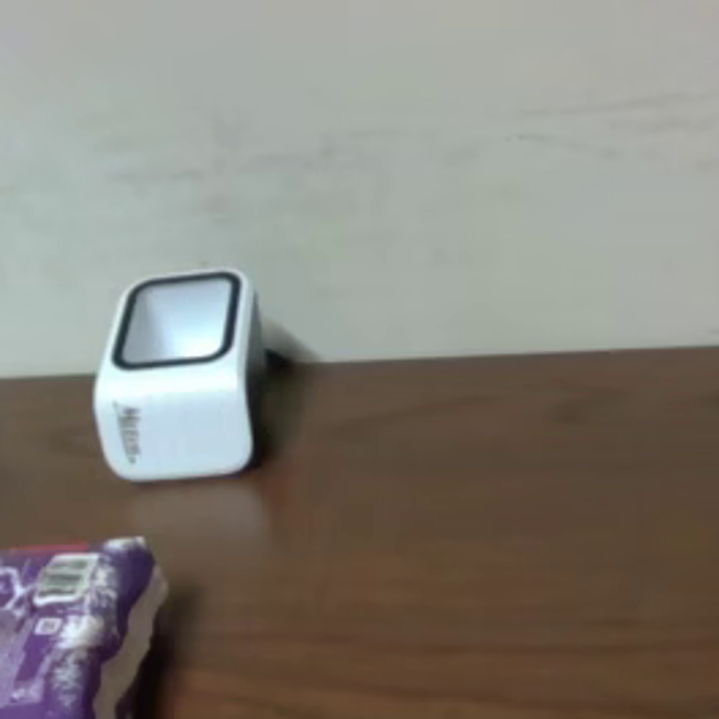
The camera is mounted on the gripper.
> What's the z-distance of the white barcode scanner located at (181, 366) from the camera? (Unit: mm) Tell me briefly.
494 mm or so.
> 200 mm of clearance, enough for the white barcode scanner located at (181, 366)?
yes
